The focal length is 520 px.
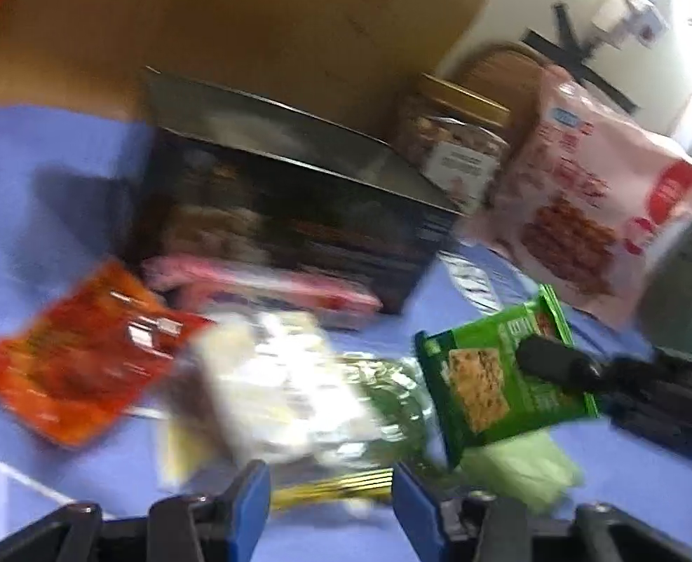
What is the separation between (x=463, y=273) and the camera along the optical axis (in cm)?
48.2

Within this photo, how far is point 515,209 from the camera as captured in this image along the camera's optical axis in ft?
1.857

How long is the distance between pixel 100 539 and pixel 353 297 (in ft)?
0.764

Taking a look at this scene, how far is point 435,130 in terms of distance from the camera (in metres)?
0.451

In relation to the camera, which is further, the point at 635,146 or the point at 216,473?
the point at 635,146

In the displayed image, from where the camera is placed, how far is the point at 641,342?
1.928ft

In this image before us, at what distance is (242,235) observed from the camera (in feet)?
0.885

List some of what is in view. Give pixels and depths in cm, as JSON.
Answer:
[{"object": "orange-red packet", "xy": [80, 353], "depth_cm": 19.0}, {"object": "pink packet", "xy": [256, 290], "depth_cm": 26.7}, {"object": "black box", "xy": [284, 213], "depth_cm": 27.3}]

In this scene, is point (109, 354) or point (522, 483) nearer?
point (109, 354)

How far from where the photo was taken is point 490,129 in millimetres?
464

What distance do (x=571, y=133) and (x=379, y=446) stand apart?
0.446m

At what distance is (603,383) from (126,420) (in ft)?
0.659

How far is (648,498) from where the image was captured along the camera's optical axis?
332 millimetres

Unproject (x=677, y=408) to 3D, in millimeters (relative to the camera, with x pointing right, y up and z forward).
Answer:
(134, -47, 176)

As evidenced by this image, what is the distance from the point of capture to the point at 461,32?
481 millimetres

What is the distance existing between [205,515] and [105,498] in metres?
0.088

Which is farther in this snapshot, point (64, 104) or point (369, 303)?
point (64, 104)

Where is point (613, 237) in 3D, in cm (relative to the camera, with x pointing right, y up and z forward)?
(28.9, 5.4, 51.5)
